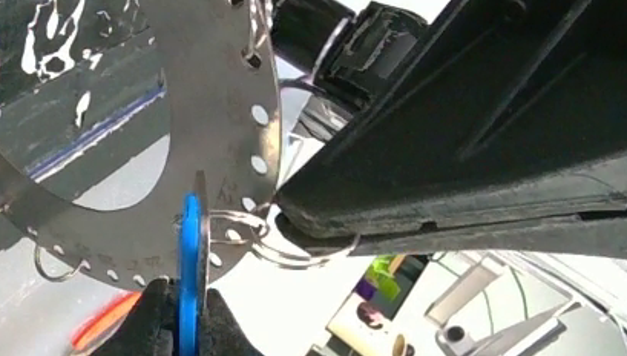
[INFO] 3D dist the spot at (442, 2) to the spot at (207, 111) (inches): 27.9
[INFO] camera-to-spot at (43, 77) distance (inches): 13.0
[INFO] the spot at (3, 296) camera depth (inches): 16.9
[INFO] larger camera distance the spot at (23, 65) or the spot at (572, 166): spot at (23, 65)
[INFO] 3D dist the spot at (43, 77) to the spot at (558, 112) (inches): 10.5
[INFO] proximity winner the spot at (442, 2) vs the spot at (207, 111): spot at (207, 111)
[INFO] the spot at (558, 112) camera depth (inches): 5.7
